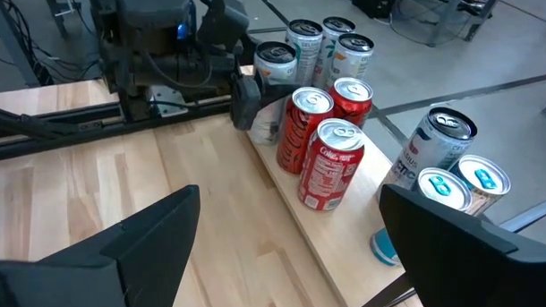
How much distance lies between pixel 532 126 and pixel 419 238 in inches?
109.09

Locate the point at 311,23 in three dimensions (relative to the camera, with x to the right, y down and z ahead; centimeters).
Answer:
(6.2, -20.5, 45.8)

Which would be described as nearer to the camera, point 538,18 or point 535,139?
point 535,139

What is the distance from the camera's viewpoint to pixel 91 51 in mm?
1992

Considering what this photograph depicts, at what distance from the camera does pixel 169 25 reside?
0.269 meters

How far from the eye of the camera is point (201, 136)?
54.1cm

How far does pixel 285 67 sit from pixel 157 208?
13.03 inches

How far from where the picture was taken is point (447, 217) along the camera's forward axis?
7.7 cm

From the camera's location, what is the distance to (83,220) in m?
0.403

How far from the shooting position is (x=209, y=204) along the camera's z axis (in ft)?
1.467

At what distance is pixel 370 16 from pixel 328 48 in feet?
10.501

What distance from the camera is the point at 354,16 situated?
3167 mm

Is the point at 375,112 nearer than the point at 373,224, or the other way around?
the point at 373,224

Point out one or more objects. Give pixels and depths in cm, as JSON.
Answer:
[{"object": "plywood shelf", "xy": [318, 225], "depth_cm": 39.4}]

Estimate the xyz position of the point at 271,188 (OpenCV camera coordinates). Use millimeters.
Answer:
(-2, 57, 481)

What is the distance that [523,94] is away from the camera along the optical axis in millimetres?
2426

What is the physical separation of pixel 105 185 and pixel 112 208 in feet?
0.147

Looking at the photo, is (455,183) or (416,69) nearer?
(455,183)
